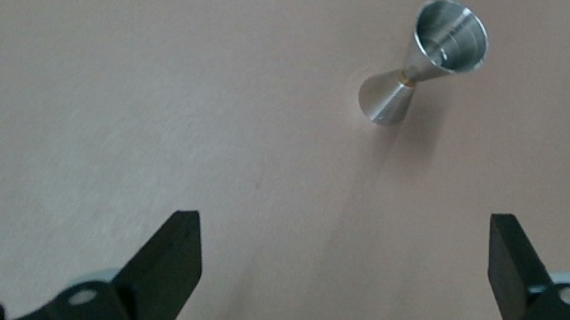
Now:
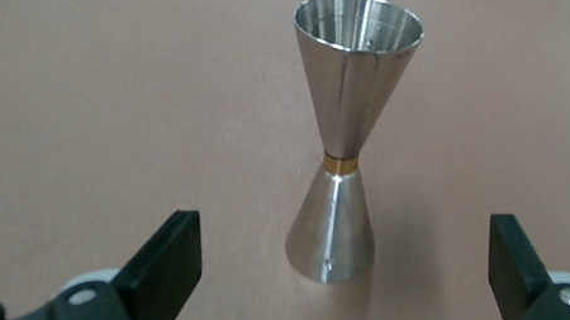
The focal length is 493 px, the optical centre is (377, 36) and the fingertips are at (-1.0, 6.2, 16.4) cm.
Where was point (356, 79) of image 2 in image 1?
[428, 71]
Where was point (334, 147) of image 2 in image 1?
[408, 73]
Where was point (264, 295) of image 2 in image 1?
[338, 113]
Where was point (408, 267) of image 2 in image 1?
[420, 130]
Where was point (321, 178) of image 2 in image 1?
[393, 78]
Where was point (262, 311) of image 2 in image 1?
[334, 124]
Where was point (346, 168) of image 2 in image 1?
[408, 84]
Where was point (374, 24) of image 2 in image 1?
[454, 46]
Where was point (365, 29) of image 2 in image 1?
[448, 45]
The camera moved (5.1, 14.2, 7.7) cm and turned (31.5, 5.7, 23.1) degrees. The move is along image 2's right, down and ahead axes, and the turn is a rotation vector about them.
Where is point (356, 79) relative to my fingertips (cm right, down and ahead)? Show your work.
Same point in image 1: (428, 71)
Lens distortion: small
Without the rotation = (428, 71) rotated by (-31.5, -5.7, -23.1) degrees = (458, 358)
Shift in y = 358 - 79 = 279 px
Pixels from centre = 358 - 36 = 322 px
Depth = (focal length · move down - pixels from centre · move ahead) / shift = (493 · 14.2 - 322 · 7.7) / 279 = (7000.6 - 2479.4) / 279 = 4521.2 / 279 = 16.2 cm
Right of the camera = (x - centre x) · depth / focal length = (356 - 377) · 16.2 / 493 = -0.7 cm
Down from the camera = (y - centre y) · depth / focal length = (79 - 36) · 16.2 / 493 = 1.4 cm
From the fingertips = (right, down, depth) - fingertips = (-0.7, 1.4, 16.2) - (-1.0, 6.2, 16.4) = (0.3, -4.8, -0.2) cm
Would the fingertips close on that exact spot? no
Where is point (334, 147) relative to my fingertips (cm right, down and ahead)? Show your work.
Same point in image 1: (408, 73)
Lens distortion: small
Without the rotation = (408, 73) rotated by (-31.5, -5.7, -23.1) degrees = (438, 372)
Shift in y = 372 - 147 = 225 px
Pixels from centre = 372 - 36 = 336 px
Depth = (focal length · move down - pixels from centre · move ahead) / shift = (493 · 14.2 - 336 · 7.7) / 225 = (7000.6 - 2587.2) / 225 = 4413.4 / 225 = 19.6 cm
Right of the camera = (x - centre x) · depth / focal length = (334 - 377) · 19.6 / 493 = -1.7 cm
Down from the camera = (y - centre y) · depth / focal length = (147 - 36) · 19.6 / 493 = 4.4 cm
From the fingertips = (right, down, depth) - fingertips = (-1.7, 4.4, 19.6) - (-1.0, 6.2, 16.4) = (-0.7, -1.8, 3.2) cm
Would the fingertips close on that exact spot? no
